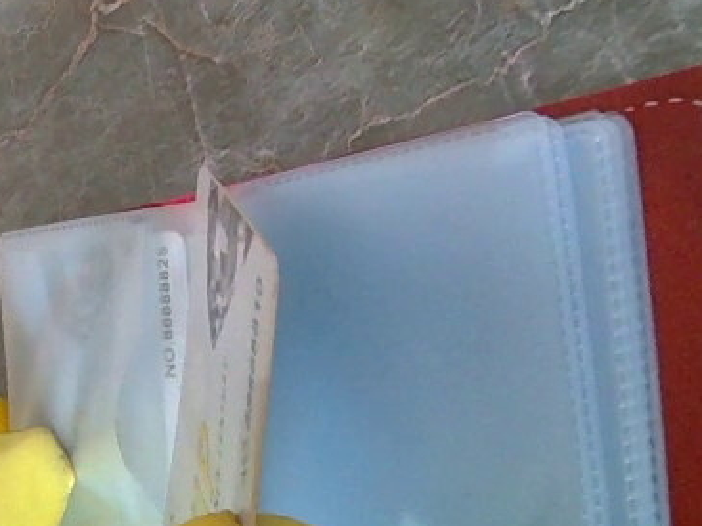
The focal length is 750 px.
> Tell me the distance from the camera to the point at (588, 431).
9.3 centimeters.
> what's the real distance the point at (461, 56) to the point at (387, 282)
I get 3.6 centimeters.
> From where the camera is, is the point at (182, 425) the more distant one compared to the point at (387, 282)?
Yes
> Need depth of the point at (270, 215) from the camera.
11.7 centimeters or so.
> What depth would a depth sensor at the camera report for the point at (461, 56)?
I'd say 11.4 centimeters.
> i need the depth for the point at (557, 41)
Approximately 10.6 centimeters.
